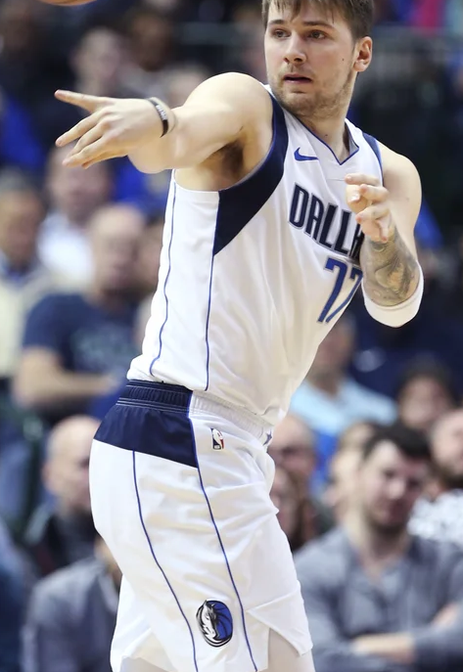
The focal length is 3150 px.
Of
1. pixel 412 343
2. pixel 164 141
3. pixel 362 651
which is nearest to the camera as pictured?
pixel 164 141

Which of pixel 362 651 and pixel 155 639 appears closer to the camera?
pixel 155 639

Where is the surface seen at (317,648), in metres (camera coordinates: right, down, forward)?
(0.36, 1.31, 13.30)

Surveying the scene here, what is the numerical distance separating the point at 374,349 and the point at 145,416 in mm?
10402

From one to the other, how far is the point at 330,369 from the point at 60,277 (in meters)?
1.76

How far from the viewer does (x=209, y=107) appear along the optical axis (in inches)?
313

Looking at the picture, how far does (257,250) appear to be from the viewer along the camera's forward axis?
847cm

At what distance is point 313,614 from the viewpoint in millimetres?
13584

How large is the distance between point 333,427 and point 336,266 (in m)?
8.49

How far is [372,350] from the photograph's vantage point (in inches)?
746

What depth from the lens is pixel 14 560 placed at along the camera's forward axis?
14174 mm

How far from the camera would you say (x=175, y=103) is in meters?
20.5

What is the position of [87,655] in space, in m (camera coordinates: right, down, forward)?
(-0.61, 1.36, 13.38)

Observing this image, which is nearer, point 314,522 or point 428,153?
point 314,522

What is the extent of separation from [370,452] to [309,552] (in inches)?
23.9

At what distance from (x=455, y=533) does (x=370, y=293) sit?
6.34 m

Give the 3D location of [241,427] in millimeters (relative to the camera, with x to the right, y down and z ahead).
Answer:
(27, 252, 8630)

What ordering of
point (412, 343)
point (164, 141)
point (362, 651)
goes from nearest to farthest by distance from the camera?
point (164, 141), point (362, 651), point (412, 343)

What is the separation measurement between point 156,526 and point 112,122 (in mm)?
1511

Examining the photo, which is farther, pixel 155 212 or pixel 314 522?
pixel 155 212

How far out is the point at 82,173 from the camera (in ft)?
63.5

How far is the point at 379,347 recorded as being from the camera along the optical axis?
19.0m

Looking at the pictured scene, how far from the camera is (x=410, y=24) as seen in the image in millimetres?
24619
